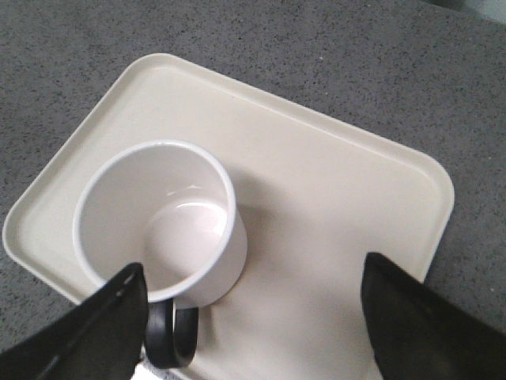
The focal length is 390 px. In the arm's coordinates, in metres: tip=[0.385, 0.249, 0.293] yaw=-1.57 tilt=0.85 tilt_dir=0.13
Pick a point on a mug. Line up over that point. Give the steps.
Mug: pixel (156, 207)
Where the gripper would land: (297, 342)
Gap right in the picture ≈ -0.102 m
Gap up in the picture ≈ 0.099 m
Picture right, in the arm's axes = (cos(yaw), sin(yaw)) = (cos(-1.57), sin(-1.57)) = (0.001, -1.000)
Picture up, in the arm's axes = (-sin(yaw), cos(yaw)) = (1.000, 0.001)
Move = gap right · picture right + gap up · picture up = -0.102 · (0.001, -1.000) + 0.099 · (1.000, 0.001) = (0.099, 0.102) m
New position = tip + move = (0.385, 0.249) + (0.099, 0.102) = (0.484, 0.351) m
Distance to move = √(0.099² + 0.102²) = 0.142 m
Lined up before moving (within 0.02 m)? 0.142 ≥ 0.02, so no
